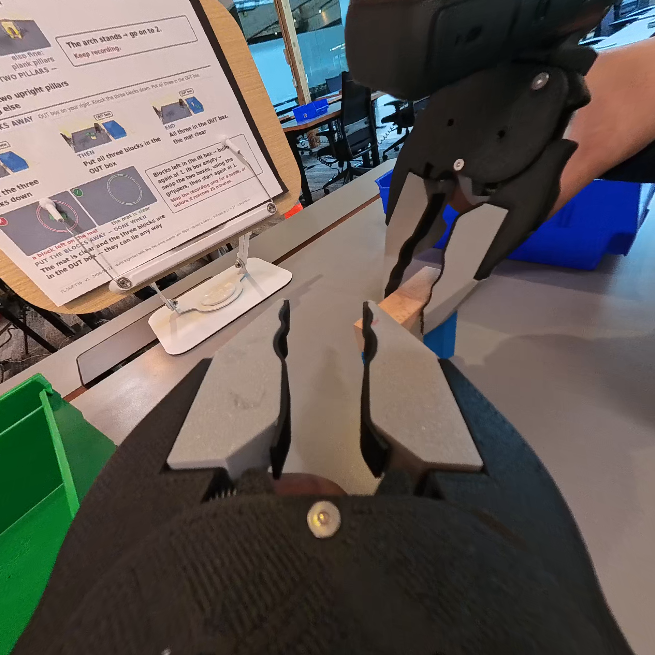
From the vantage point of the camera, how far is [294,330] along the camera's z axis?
1.195 feet

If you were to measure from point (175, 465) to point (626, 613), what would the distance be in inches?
8.95

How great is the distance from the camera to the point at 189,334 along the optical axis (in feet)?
1.352

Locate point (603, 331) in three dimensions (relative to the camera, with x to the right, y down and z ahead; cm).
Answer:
(25.4, 0.3, 25.3)

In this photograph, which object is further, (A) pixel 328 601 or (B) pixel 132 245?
(B) pixel 132 245

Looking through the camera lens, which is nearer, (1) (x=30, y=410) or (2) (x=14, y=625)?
(2) (x=14, y=625)

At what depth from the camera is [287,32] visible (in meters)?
4.596

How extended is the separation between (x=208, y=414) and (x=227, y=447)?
0.012 metres

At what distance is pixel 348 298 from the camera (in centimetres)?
38.6

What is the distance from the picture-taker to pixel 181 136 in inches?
12.03

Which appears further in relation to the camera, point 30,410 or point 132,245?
point 132,245

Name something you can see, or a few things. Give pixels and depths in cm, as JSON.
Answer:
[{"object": "green bin", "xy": [32, 461], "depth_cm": 25.0}, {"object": "block", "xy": [400, 305], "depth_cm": 21.1}, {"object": "grey table", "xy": [531, 390], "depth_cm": 23.0}, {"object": "blue bin", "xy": [584, 230], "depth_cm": 28.4}, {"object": "white stand", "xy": [219, 301], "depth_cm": 44.6}]

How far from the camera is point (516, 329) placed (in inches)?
10.96

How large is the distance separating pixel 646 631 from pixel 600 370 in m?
0.163

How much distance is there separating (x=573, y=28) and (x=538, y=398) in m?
0.223

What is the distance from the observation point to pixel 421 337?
0.907ft

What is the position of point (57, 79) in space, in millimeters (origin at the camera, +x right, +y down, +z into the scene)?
(-243, -223, 248)

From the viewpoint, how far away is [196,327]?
421 mm
